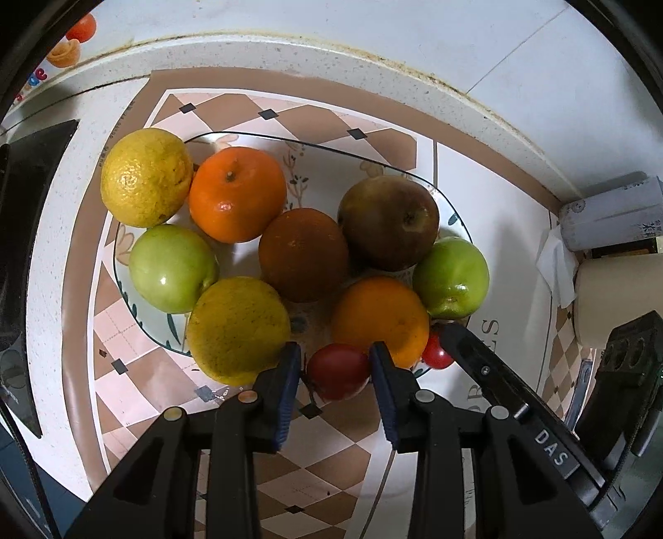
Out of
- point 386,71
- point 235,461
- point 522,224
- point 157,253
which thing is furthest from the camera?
point 522,224

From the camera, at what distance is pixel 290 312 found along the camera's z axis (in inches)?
6.92

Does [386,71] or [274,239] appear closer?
[274,239]

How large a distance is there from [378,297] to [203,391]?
0.484 feet

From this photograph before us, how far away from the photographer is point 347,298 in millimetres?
148

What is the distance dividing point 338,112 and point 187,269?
0.632ft

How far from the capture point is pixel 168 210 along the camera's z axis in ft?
0.395

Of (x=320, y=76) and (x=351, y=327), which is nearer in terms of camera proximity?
(x=351, y=327)

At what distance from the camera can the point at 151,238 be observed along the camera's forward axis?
113 mm

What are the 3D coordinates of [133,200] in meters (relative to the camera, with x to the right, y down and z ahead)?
(-0.107, -0.044, 0.100)

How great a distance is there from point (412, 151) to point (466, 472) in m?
0.368

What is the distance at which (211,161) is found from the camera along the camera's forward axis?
0.125 m

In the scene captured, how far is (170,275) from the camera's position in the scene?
0.376ft

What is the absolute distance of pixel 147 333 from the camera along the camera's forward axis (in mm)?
132

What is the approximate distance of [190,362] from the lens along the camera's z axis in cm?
16.4

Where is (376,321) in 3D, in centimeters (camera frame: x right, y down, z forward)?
(2.4, 2.2, 13.6)

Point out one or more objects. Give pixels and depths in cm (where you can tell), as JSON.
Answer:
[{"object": "patterned glass plate", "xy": [314, 165]}, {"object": "tiled mat", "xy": [331, 447], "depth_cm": 18.2}, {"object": "red tomato", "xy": [337, 375], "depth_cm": 10.7}]

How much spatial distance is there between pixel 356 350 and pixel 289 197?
12.3 cm
